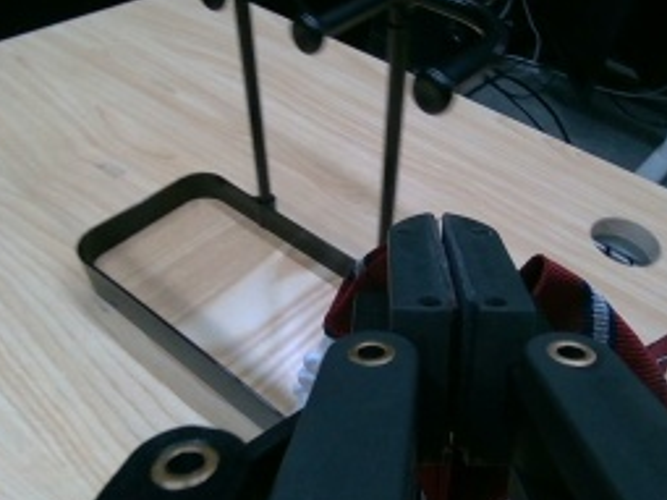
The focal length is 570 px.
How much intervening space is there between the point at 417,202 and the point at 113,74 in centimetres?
30.1

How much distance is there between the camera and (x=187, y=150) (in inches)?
17.40

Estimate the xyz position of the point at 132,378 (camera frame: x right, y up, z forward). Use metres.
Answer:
(-0.102, -0.065, 0.303)

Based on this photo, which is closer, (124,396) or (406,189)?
(124,396)

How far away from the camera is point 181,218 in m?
0.37

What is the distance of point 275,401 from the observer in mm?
284

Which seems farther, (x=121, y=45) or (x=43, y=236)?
(x=121, y=45)

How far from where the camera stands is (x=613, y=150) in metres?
1.58

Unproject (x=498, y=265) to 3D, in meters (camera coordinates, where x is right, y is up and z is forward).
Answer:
(0.026, -0.003, 0.089)

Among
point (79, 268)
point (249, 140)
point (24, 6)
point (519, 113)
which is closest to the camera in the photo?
point (79, 268)

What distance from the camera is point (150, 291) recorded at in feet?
1.09

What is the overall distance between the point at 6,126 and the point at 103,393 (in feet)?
0.87

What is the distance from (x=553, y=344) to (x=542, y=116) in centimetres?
178.2

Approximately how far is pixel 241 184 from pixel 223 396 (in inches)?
6.77

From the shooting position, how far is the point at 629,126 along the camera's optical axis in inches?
65.99

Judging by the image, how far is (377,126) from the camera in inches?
18.62

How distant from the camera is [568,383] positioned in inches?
2.49

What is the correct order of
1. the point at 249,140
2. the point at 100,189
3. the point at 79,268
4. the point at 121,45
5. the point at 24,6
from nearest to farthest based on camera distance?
1. the point at 79,268
2. the point at 100,189
3. the point at 249,140
4. the point at 121,45
5. the point at 24,6

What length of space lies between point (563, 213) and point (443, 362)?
35.7 cm

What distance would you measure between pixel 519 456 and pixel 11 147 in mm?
458

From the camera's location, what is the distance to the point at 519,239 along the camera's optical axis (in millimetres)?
380

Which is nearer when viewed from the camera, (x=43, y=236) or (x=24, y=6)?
(x=43, y=236)

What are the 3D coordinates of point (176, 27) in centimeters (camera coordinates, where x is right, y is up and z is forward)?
(-15.5, 22.3, 58.4)
